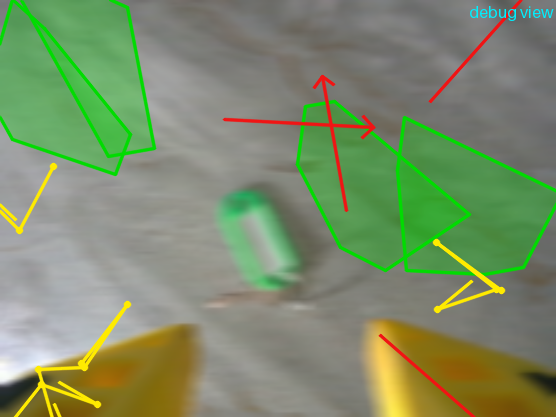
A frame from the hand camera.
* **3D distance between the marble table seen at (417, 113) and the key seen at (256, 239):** 8.7 cm
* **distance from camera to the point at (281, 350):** 15.7 cm
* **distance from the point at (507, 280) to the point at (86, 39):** 23.4 cm
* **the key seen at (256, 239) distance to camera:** 15.7 cm
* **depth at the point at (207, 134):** 16.4 cm
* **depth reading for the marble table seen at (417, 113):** 13.5 cm
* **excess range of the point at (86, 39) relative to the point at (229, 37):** 2.5 cm
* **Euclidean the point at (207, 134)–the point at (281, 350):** 10.8 cm
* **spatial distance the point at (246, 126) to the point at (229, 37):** 4.4 cm
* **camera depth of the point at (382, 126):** 14.0 cm
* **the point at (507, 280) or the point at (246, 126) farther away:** The point at (246, 126)
